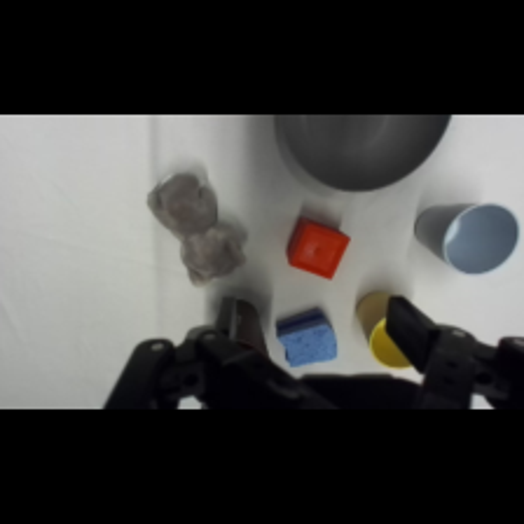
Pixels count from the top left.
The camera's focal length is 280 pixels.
Question: How broad is the blue block?
a) 12.3 centimeters b) 22.9 centimeters c) 6.6 centimeters
Answer: c)

Question: What distance separates the blue block from the camera?
a) 68.1 centimeters b) 38.1 centimeters
Answer: b)

